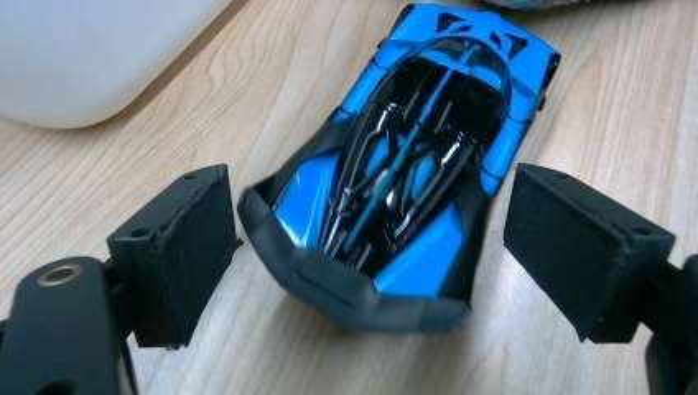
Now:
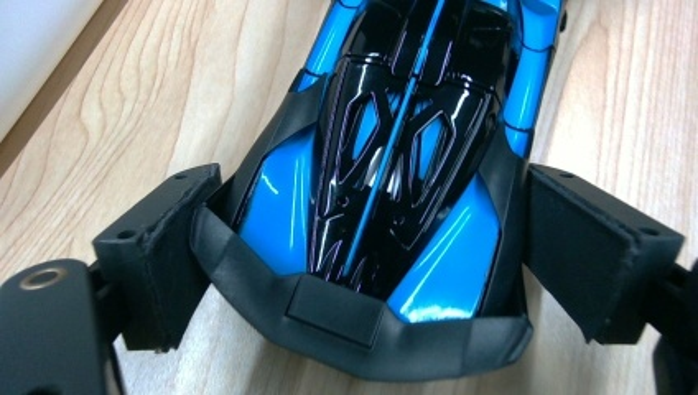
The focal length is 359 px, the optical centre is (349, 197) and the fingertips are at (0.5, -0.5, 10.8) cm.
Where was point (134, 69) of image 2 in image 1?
[250, 46]
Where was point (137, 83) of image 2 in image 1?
[252, 54]
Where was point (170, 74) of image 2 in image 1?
[276, 53]
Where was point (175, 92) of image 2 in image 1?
[278, 66]
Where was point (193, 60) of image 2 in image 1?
[294, 45]
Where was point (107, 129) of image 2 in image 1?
[228, 81]
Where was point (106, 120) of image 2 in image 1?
[227, 76]
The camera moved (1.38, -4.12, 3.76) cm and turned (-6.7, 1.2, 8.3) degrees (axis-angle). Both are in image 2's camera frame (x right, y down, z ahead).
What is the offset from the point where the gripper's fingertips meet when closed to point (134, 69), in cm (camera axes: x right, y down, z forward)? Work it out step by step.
In image 1: (250, 46)
Lens distortion: small
Without the rotation = (250, 46) rotated by (6.7, -1.2, -8.3) degrees = (211, 11)
Parallax in x = 211 − 134 = 77 px
Pixels from centre = 211 − 349 = -138 px
Depth = (focal length × move right − pixels from centre × move ahead) ÷ parallax = (359 × 1.38 − (-138) × 3.76) ÷ 77 = (495.42 − (-518.88)) ÷ 77 = 1014.3 ÷ 77 = 13.2 cm
Right of the camera = (x − centre x) × depth ÷ focal length = (134 − 349) × 13.2 ÷ 359 = -7.9 cm
Down from the camera = (y − centre y) × depth ÷ focal length = (69 − 197) × 13.2 ÷ 359 = -4.7 cm
Offset = (right, down, depth) − fingertips = (-7.9, -4.7, 13.2) − (0.5, -0.5, 10.8) = (-8.4, -4.2, 2.4) cm
Would closing now pinch that exact spot? no
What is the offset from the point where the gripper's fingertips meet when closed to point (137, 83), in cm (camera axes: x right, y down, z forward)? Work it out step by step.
In image 1: (252, 54)
Lens distortion: small
Without the rotation = (252, 54) rotated by (6.7, -1.2, -8.3) degrees = (214, 19)
Parallax in x = 214 − 137 = 77 px
Pixels from centre = 214 − 349 = -135 px
Depth = (focal length × move right − pixels from centre × move ahead) ÷ parallax = (359 × 1.38 − (-135) × 3.76) ÷ 77 = (495.42 − (-507.6)) ÷ 77 = 1003.02 ÷ 77 = 13.0 cm
Right of the camera = (x − centre x) × depth ÷ focal length = (137 − 349) × 13.0 ÷ 359 = -7.7 cm
Down from the camera = (y − centre y) × depth ÷ focal length = (83 − 197) × 13.0 ÷ 359 = -4.1 cm
Offset = (right, down, depth) − fingertips = (-7.7, -4.1, 13.0) − (0.5, -0.5, 10.8) = (-8.2, -3.6, 2.2) cm
Would closing now pinch that exact spot? no
